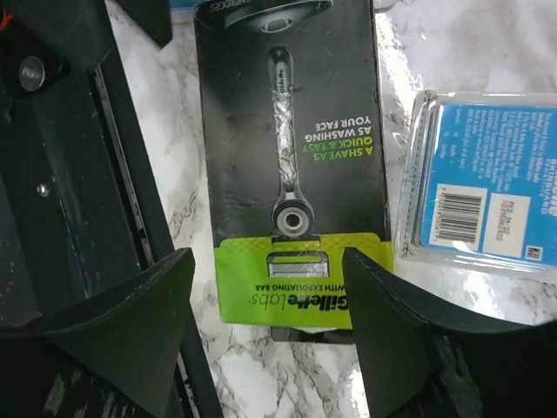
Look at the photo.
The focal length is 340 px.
**What depth would a depth sensor at the camera report for the black razor box located at (291, 131)?
Options: 17.8 centimetres | 32.6 centimetres | 59.8 centimetres**
17.8 centimetres

**What depth would a depth sensor at the camera report for the counter located at (426, 43)?
Options: 13.2 centimetres | 20.4 centimetres**
20.4 centimetres

**What depth would a depth sensor at the camera report for pixel (426, 13)?
Options: 81.8 centimetres | 20.3 centimetres | 40.7 centimetres**
20.3 centimetres

**What depth would a depth sensor at the camera report for pixel (360, 257)?
Options: 31.8 centimetres | 8.3 centimetres | 20.3 centimetres | 13.0 centimetres**
13.0 centimetres

**What depth would a depth sensor at the camera report for pixel (30, 158)?
Options: 14.8 centimetres | 21.3 centimetres | 10.2 centimetres | 30.8 centimetres**
30.8 centimetres

**What depth would a depth sensor at the camera report for pixel (61, 167)?
Options: 62.8 centimetres | 131.9 centimetres | 29.9 centimetres | 276.9 centimetres**
29.9 centimetres

**the depth at pixel (445, 193)?
Options: 18.6 centimetres | 28.1 centimetres**
18.6 centimetres

**what depth is pixel (410, 180) at
Options: 77.8 centimetres | 21.2 centimetres | 40.6 centimetres | 149.1 centimetres**
21.2 centimetres

